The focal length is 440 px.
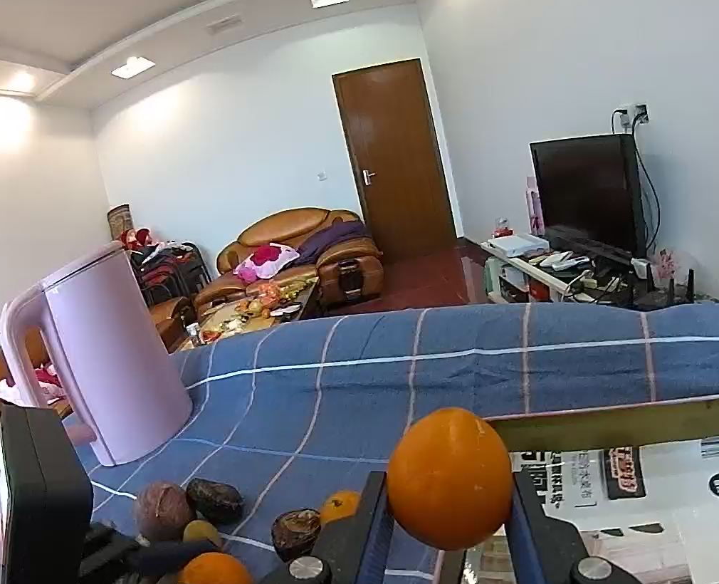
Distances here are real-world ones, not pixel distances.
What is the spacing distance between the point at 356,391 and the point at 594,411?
19.9 cm

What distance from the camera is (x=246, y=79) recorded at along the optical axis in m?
4.056

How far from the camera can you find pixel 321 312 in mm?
2510

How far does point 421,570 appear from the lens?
190 millimetres

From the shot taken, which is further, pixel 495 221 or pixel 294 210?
pixel 294 210

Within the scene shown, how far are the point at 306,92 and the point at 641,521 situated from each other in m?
4.550

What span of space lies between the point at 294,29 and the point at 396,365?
182.98 inches

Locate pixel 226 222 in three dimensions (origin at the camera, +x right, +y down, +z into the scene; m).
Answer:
(-1.370, -0.738, 4.329)

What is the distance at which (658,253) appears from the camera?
123.5cm

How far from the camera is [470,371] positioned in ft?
1.015

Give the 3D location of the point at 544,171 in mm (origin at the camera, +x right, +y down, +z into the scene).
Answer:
(829, -591, 1872)

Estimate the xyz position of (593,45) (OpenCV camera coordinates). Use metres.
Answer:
(0.876, -1.075, 1.418)

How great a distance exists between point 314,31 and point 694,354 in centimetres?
471.4

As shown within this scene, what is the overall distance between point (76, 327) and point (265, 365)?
207mm

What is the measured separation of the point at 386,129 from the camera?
13.820 feet

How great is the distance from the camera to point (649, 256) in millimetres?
1313

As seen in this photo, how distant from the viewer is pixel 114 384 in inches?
15.63

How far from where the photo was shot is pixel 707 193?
1.018m

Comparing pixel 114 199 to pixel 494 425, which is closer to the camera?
pixel 494 425

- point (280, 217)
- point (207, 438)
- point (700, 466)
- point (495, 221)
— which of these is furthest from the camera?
point (280, 217)

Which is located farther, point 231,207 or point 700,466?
point 231,207

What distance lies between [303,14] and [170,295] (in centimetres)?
296.7

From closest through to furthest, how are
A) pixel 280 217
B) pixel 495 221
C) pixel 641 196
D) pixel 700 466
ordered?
pixel 700 466 → pixel 641 196 → pixel 495 221 → pixel 280 217
